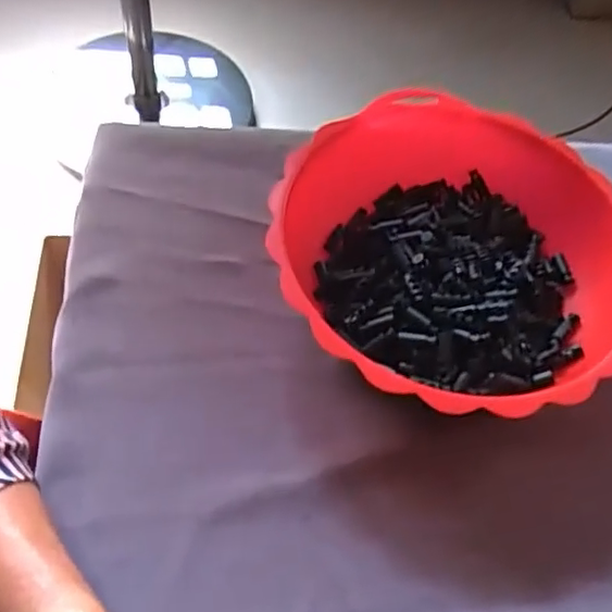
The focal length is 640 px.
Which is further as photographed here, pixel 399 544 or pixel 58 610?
pixel 399 544

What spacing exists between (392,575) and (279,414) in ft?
0.392

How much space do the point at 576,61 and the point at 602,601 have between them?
1381 mm

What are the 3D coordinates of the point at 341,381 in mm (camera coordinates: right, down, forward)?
(24, 52, 439)

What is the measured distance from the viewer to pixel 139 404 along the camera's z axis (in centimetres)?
41.7

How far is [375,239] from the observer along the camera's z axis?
45.7 cm

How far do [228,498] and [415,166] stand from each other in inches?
11.35

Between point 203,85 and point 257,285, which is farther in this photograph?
point 203,85

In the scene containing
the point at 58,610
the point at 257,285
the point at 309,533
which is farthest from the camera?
the point at 257,285

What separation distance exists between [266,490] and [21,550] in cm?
16.2

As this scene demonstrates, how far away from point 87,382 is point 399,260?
0.226 m

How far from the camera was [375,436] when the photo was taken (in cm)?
41.8

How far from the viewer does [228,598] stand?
359 mm

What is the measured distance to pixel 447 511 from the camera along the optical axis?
39.8 cm

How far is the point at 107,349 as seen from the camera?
43.1 cm

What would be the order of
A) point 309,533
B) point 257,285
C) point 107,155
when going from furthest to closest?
point 107,155 > point 257,285 > point 309,533

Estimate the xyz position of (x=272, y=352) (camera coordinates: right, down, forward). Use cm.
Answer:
(-2.5, 3.3, 44.7)

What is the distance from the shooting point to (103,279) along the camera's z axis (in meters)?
0.459

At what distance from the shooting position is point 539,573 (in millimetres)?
391

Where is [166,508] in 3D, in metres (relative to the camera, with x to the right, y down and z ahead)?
(-0.087, 0.126, 0.384)

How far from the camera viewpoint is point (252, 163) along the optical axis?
0.533m

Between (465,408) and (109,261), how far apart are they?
0.276 m

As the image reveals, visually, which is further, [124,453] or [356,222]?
[356,222]
